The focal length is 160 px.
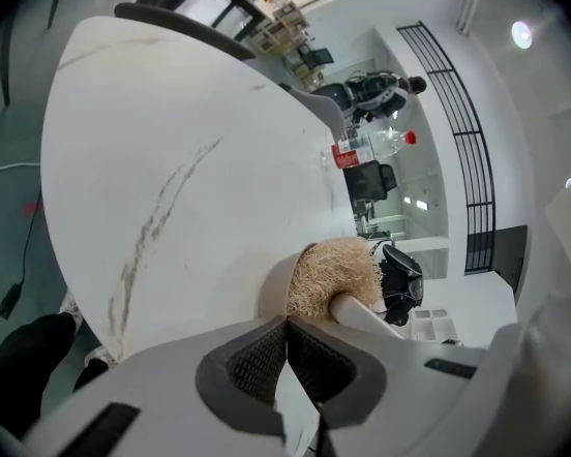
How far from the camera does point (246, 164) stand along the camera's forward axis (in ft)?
0.522

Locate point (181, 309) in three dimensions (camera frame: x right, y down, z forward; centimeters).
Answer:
(-6.9, 5.3, 8.4)

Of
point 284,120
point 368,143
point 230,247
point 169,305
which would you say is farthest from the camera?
point 368,143

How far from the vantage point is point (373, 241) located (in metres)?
2.515

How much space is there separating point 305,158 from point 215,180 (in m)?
0.217

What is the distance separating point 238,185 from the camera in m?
0.146

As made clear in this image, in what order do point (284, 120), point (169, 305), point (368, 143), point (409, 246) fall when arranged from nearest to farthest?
point (169, 305)
point (284, 120)
point (368, 143)
point (409, 246)

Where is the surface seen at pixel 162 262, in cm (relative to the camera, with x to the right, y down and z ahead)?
(-7.7, 2.0, 8.2)

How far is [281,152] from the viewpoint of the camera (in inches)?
8.76

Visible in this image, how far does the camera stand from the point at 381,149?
0.295 metres

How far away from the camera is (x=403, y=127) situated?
3.670 meters

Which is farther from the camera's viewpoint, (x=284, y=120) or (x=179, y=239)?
(x=284, y=120)

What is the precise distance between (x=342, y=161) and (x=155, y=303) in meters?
0.393

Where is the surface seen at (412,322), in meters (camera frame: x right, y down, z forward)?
(1.905, 1.361, 1.723)

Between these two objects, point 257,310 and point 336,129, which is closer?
point 257,310

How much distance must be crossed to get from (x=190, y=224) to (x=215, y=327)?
8.0 centimetres

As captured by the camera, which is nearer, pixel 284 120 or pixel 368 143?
pixel 284 120

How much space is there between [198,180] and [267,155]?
0.108 metres

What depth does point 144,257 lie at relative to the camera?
7.3 centimetres

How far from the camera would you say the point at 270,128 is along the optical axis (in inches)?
8.17

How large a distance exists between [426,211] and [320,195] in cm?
506.1

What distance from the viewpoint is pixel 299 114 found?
0.312 metres

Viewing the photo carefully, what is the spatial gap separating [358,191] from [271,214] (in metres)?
1.862
